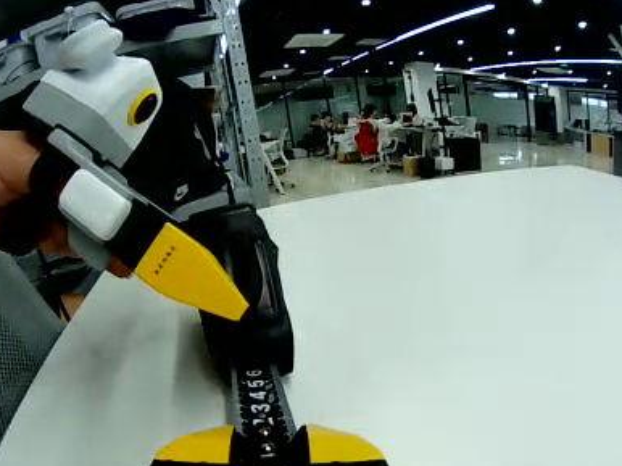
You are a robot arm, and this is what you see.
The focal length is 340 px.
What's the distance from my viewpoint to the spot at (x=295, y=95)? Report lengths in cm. 589.0
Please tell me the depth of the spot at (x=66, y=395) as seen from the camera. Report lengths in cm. 15.6
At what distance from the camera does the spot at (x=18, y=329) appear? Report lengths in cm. 19.2
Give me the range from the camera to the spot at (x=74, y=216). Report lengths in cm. 11.7
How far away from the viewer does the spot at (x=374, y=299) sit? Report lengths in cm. 24.4
